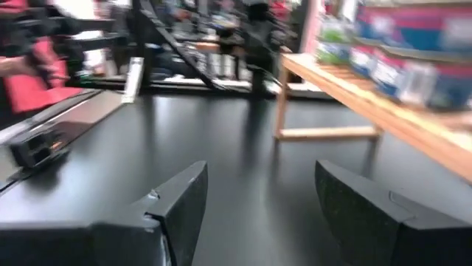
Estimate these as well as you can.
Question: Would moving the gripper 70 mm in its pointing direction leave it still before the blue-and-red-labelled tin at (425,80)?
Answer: yes

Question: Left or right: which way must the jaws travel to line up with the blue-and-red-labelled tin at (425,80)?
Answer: right

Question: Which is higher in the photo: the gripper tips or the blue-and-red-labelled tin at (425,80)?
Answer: the blue-and-red-labelled tin at (425,80)

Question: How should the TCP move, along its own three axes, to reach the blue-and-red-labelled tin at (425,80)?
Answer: right: 148 mm, up: 28 mm, forward: 105 mm

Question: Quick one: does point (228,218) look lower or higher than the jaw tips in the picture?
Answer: lower

